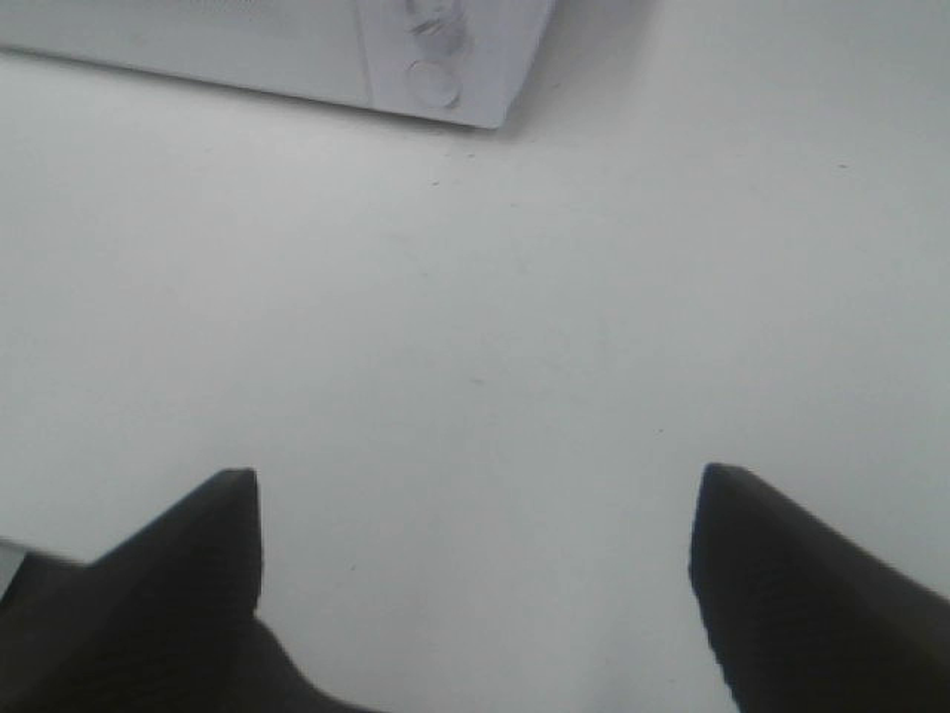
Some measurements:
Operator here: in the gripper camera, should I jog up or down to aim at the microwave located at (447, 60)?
up

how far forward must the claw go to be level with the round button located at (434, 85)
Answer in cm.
40.2

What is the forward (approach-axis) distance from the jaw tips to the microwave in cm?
38.7

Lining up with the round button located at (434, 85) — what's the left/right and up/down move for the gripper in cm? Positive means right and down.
(-1.8, -4.7)

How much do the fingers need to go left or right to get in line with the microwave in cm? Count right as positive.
-0.9

